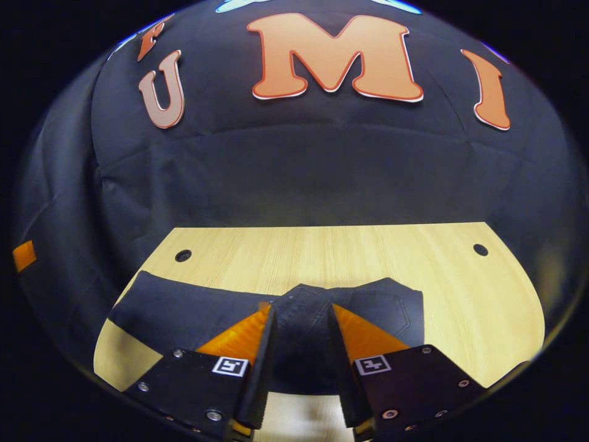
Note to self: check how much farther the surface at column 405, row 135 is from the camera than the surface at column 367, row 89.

5.6 centimetres

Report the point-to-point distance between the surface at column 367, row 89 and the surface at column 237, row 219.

52.1 centimetres

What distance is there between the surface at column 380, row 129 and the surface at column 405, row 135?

6.1 centimetres

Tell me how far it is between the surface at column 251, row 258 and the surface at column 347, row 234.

26.6 centimetres

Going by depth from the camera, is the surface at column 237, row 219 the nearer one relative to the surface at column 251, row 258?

no

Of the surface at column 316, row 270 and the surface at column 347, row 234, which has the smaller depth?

the surface at column 316, row 270

